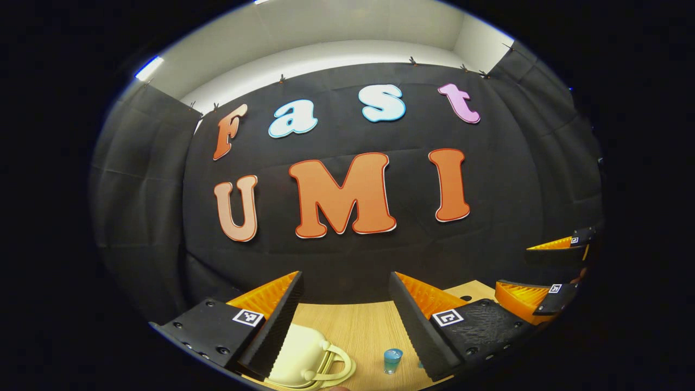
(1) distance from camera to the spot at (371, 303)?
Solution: Roughly 67.7 cm
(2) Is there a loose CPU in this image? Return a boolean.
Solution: False
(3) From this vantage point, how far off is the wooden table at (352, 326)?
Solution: Roughly 50.2 cm
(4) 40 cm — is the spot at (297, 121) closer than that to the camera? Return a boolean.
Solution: False
